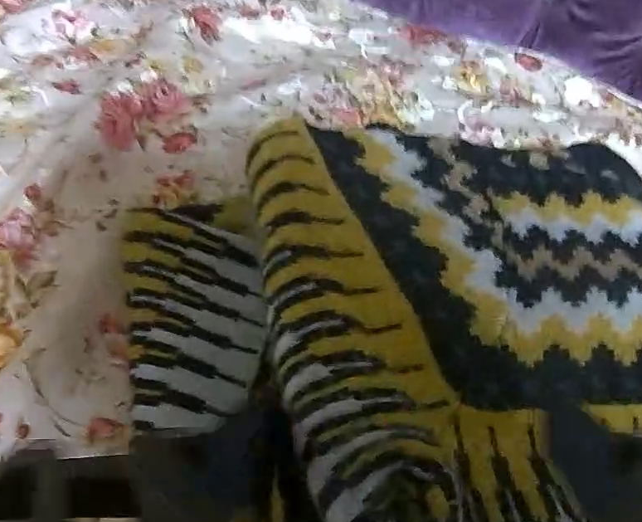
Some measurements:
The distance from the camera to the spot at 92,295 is nineteen centimetres.
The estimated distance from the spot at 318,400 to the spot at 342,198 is seven centimetres.
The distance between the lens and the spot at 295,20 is thirty-four centimetres.
